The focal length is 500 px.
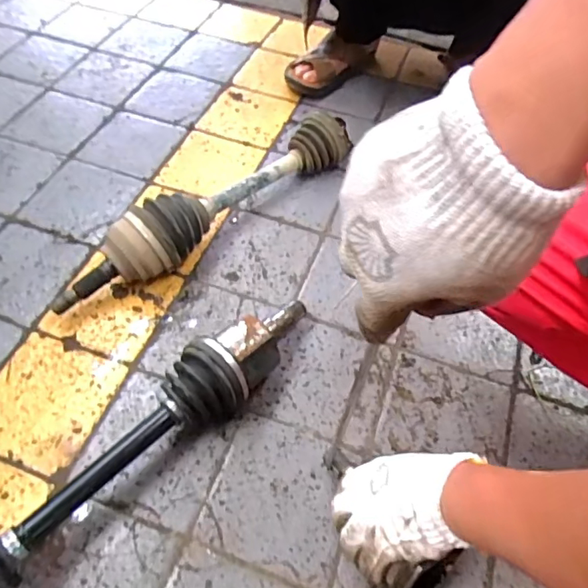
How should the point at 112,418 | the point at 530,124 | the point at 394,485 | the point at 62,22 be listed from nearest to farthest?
the point at 530,124 → the point at 394,485 → the point at 112,418 → the point at 62,22

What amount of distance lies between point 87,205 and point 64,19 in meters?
0.663

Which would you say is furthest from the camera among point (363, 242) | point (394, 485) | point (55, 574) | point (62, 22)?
point (62, 22)

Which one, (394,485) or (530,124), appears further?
(394,485)

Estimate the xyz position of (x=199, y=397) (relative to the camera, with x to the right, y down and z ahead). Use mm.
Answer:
(-102, 112, 539)

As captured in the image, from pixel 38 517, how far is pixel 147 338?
24.6 cm

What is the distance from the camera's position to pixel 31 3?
1.232 m

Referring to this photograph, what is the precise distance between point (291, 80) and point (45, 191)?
49.5 centimetres

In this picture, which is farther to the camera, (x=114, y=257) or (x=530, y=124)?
(x=114, y=257)

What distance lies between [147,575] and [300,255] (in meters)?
0.449

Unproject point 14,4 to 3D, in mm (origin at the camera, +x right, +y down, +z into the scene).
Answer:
(-682, -708, 1221)

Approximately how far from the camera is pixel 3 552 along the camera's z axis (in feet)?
1.490

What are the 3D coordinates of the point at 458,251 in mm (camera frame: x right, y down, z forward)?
(71, -18, 215)

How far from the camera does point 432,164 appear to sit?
21.5 centimetres

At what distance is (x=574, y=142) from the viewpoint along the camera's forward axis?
19.5 cm

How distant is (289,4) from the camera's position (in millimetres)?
1240

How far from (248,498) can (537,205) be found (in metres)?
0.458

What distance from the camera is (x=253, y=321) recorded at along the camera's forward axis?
594 mm

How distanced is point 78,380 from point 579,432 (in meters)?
0.620

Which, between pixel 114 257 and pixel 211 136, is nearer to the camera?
pixel 114 257

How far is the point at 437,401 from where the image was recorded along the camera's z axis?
621 millimetres

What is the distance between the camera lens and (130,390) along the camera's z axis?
0.615 m

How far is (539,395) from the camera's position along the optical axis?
634mm
